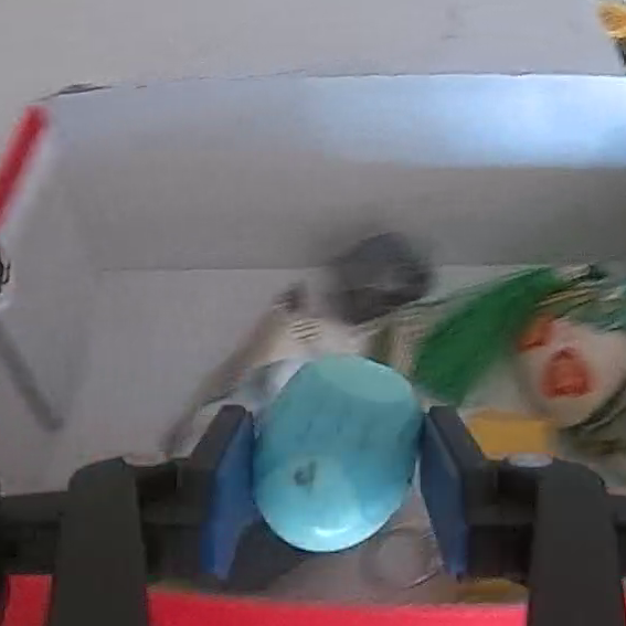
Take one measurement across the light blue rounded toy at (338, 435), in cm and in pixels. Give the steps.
Actual size ≈ 3.5 cm
Endpoints: (322, 552), (349, 357)
Apparent size = √((349 - 322)² + (552 - 357)²) = 197 px
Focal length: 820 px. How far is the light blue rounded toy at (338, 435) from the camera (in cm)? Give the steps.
Depth = focal length · actual size / apparent size = 820 · 3.5 / 197 = 14.6 cm
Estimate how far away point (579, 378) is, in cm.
30.5
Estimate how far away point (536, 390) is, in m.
0.322
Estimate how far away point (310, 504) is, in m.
0.134
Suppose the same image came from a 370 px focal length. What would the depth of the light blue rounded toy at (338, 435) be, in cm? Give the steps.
Depth = focal length · actual size / apparent size = 370 · 3.5 / 197 = 6.6 cm
